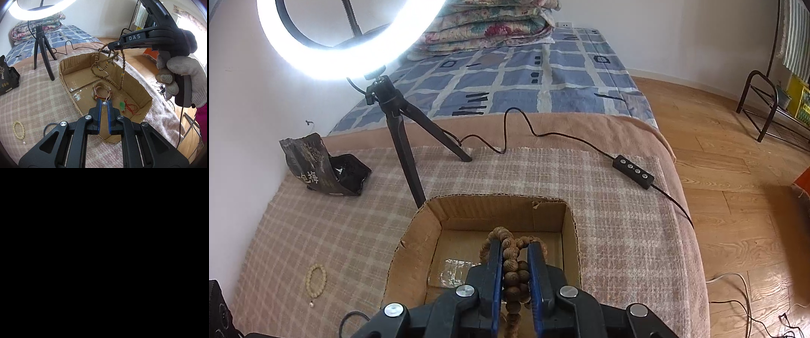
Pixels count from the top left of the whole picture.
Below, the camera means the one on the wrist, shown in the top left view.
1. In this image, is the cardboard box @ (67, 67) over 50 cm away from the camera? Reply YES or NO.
NO
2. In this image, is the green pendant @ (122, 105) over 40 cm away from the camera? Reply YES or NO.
NO
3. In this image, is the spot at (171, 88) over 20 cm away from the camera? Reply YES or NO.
NO
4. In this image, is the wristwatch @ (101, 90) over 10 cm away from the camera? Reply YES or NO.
YES
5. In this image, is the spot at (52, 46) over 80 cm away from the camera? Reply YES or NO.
NO
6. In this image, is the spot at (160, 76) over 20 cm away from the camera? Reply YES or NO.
NO
